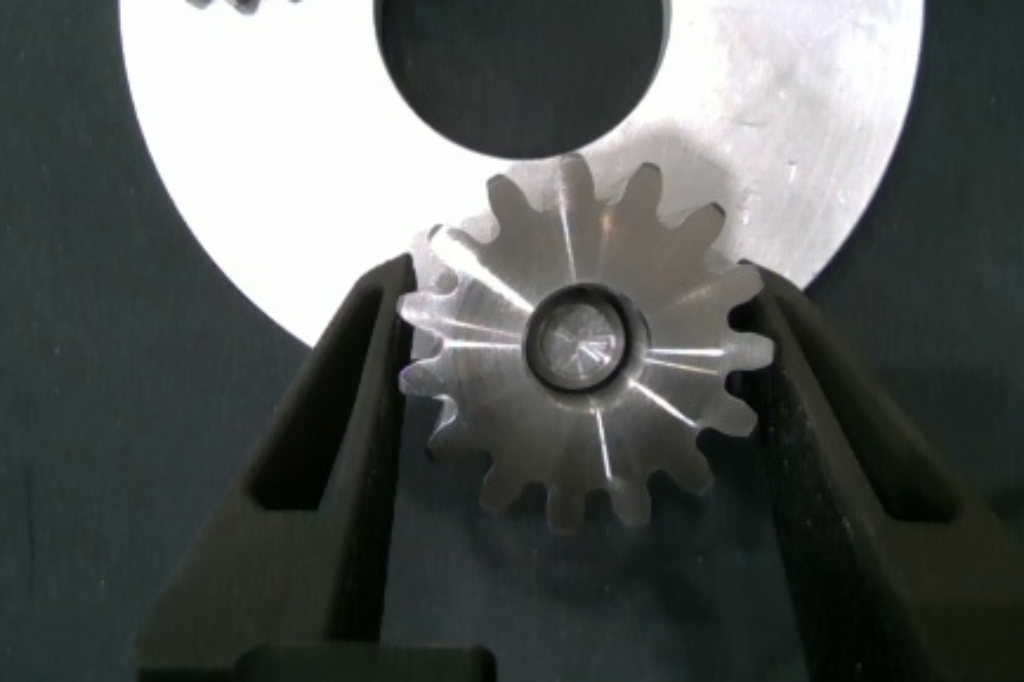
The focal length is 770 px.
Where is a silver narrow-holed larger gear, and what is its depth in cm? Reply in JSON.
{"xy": [588, 355], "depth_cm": 10.1}
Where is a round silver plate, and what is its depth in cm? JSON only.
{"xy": [310, 175], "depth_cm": 13.0}
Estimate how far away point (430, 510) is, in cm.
14.2
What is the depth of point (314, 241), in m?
0.131
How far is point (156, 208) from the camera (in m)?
0.136
